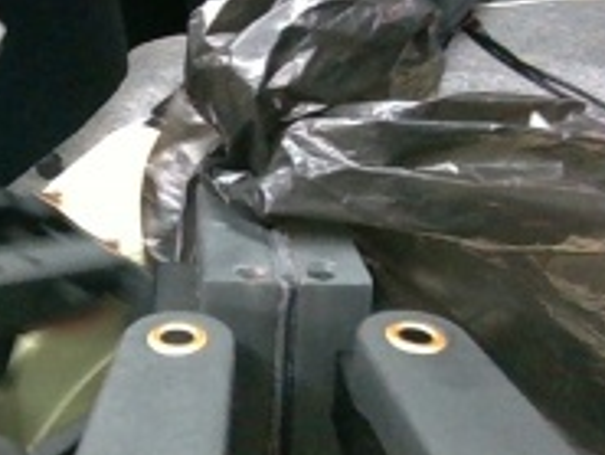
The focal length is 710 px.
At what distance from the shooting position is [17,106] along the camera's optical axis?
137.9cm

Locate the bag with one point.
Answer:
(554, 227)

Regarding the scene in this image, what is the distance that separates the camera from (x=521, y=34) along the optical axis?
189.9 cm

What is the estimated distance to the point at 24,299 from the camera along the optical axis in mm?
160

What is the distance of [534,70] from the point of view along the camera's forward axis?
1.769 metres

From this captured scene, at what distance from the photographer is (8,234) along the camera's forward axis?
0.172m

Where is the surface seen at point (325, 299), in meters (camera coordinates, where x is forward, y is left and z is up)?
(0.092, -0.002, -0.009)

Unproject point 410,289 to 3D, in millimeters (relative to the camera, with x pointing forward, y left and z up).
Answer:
(131, -18, -11)

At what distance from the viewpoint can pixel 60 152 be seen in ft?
5.012

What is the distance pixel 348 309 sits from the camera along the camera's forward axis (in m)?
0.092

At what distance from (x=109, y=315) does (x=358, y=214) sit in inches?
3.38

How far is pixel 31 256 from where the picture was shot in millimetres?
168
